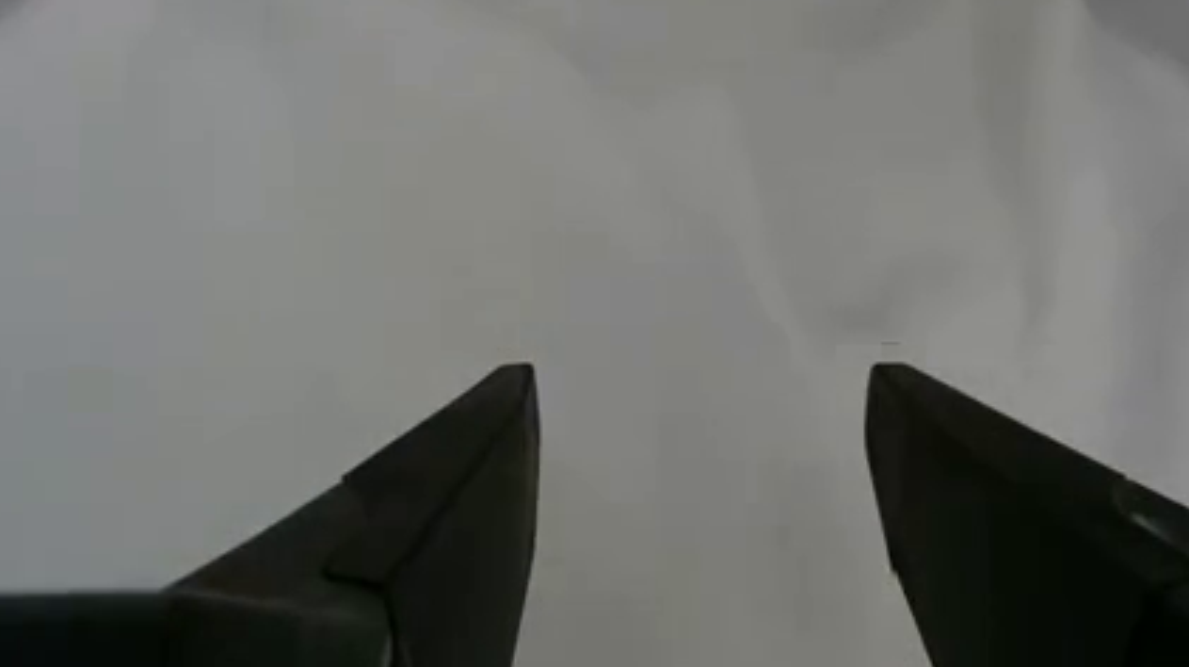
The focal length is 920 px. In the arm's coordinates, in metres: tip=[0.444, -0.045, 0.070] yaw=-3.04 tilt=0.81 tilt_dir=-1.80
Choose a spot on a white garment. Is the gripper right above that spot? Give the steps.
White garment: at (1040, 224)
Going straight down, the gripper lands at: (558, 493)
Offset right in the image ≈ 0.114 m
Offset up in the image ≈ 0.067 m
Image right, in the arm's axes = (cos(yaw), sin(yaw)) = (cos(-3.04), sin(-3.04)) = (-0.995, -0.101)
Image up, in the arm's axes = (-sin(yaw), cos(yaw)) = (0.101, -0.995)
Move = offset right × image right + offset up × image up = 0.114 × (-0.995, -0.101) + 0.067 × (0.101, -0.995) = (-0.107, -0.078) m
Target = tip + move = (0.444, -0.045) + (-0.107, -0.078) = (0.337, -0.123) m
Distance to move = √((-0.107)² + (-0.078)²) = 0.132 m
Lined up (within 0.02 m)? 0.132 ≥ 0.02, so no
